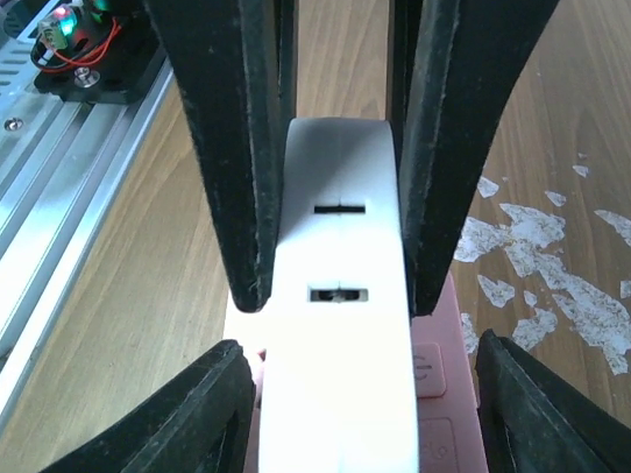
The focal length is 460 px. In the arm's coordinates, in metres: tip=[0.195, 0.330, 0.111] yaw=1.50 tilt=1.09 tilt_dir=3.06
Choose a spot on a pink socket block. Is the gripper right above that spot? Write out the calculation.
Pink socket block: pixel (452, 453)
Going straight down, the gripper lands at: (365, 364)
Gap right in the picture ≈ 0.018 m
Gap up in the picture ≈ -0.015 m
Picture right, in the arm's axes = (cos(yaw), sin(yaw)) = (cos(1.50), sin(1.50)) = (0.071, 0.997)
Picture up, in the arm's axes = (-sin(yaw), cos(yaw)) = (-0.997, 0.071)
Move = gap right × picture right + gap up × picture up = 0.018 × (0.071, 0.997) + (-0.015) × (-0.997, 0.071) = (0.016, 0.017) m
Goal = tip + move = (0.195, 0.330) + (0.016, 0.017) = (0.211, 0.347) m
Distance to move = √(0.016² + 0.017²) = 0.023 m
Lined up (within 0.02 m)? 0.023 ≥ 0.02, so no
